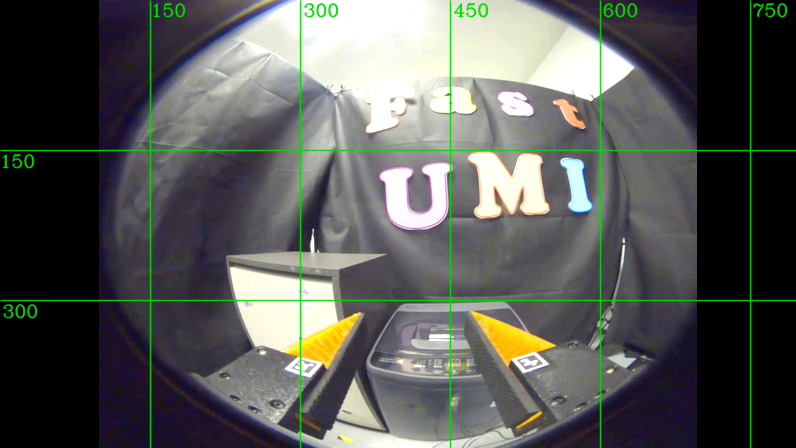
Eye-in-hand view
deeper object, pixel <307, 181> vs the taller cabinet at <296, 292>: pixel <307, 181>
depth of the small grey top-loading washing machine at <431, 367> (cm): 31
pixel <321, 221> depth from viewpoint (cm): 87
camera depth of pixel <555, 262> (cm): 65
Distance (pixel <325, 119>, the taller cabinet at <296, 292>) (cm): 98
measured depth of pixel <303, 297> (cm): 36
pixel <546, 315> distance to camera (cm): 63
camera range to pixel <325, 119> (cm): 90
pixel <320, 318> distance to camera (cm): 35
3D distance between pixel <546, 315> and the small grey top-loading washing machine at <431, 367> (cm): 67
